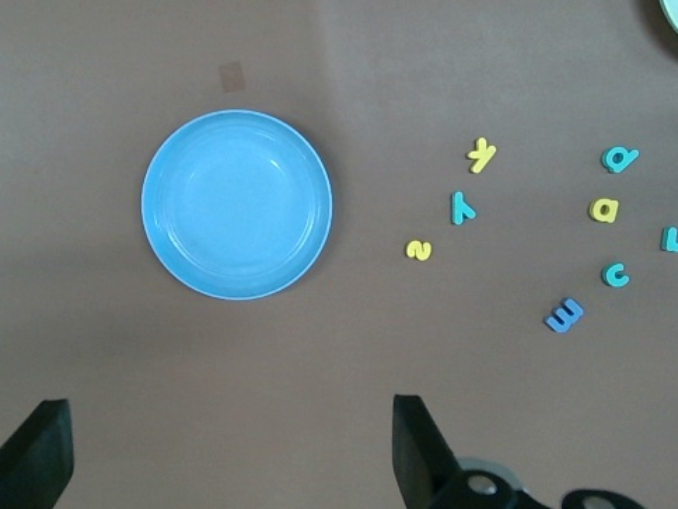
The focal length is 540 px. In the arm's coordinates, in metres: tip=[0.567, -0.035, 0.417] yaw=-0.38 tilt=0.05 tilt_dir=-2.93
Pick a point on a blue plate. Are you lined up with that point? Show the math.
Blue plate: at (238, 199)
Going straight down, the gripper lands at: (274, 216)
Error right in the image ~ -0.038 m
Error up in the image ~ 0.018 m
Image right, in the arm's axes = (cos(yaw), sin(yaw)) = (cos(-0.38), sin(-0.38)) = (0.929, -0.371)
Image up, in the arm's axes = (-sin(yaw), cos(yaw)) = (0.371, 0.929)
Move = error right * image right + error up * image up = -0.038 * (0.929, -0.371) + 0.018 * (0.371, 0.929) = (-0.029, 0.031) m
New position = tip + move = (0.567, -0.035) + (-0.029, 0.031) = (0.538, -0.004) m
Length of the move = sqrt((-0.029)**2 + 0.031**2) = 0.042 m
Lined up (within 0.02 m)? 0.042 >= 0.02, so no
